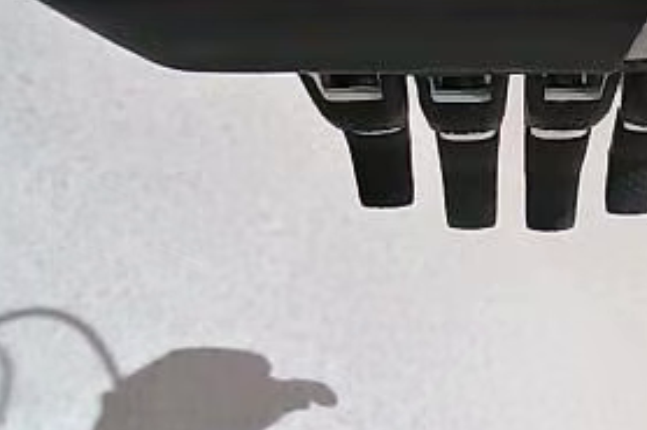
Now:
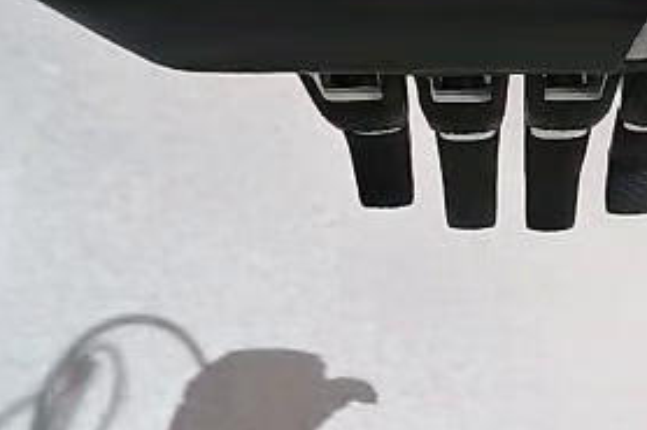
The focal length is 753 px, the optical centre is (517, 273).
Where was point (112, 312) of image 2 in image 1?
[25, 305]
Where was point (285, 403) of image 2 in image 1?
[211, 421]
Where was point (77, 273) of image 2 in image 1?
out of view
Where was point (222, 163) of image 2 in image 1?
[171, 158]
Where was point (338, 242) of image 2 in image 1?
[283, 254]
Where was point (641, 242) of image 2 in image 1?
[602, 285]
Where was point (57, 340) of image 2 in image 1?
out of view
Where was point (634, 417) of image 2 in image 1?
out of view
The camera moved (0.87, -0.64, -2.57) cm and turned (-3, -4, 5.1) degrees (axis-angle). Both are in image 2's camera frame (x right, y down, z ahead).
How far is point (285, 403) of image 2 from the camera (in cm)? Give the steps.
Match in image 1: (211, 421)
Lens distortion: small
Corrected for the turn = (211, 421) rotated by (3, 4, -5.1) degrees = (285, 401)
Disparity in y = 401 - 403 = -2 px, too small to triangulate
Depth by eye ≈ 54.6 cm
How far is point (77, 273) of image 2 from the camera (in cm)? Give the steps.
Match in image 1: out of view, so can't triangulate
Depth by eye ≈ 51.6 cm
